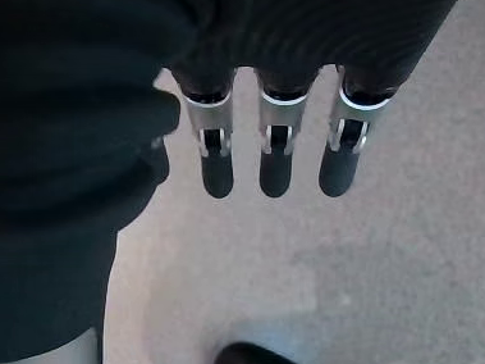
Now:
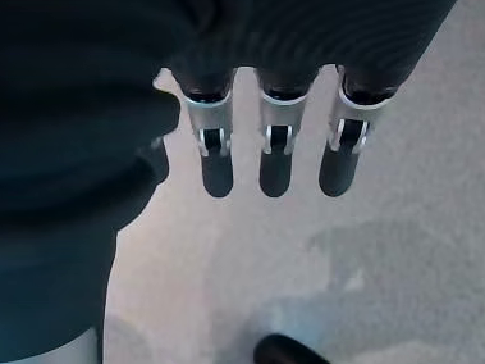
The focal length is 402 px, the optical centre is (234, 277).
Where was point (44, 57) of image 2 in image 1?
on the gripper
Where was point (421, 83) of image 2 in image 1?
hidden
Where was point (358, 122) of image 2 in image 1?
on the gripper
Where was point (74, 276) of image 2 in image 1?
on the gripper
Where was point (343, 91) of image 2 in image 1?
on the gripper
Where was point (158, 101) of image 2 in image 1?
on the gripper
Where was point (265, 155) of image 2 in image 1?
on the gripper
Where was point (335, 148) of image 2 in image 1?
on the gripper
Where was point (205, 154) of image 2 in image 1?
on the gripper
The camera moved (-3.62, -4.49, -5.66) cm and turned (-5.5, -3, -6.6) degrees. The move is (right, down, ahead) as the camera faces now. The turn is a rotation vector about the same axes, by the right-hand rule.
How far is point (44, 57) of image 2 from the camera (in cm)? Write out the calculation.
Match in image 1: it moves with the camera, so can't triangulate
Estimated depth ≈ 5.5 cm
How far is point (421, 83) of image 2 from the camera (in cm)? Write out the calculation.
Match in image 1: hidden, so can't triangulate
Estimated depth ≈ 53.0 cm
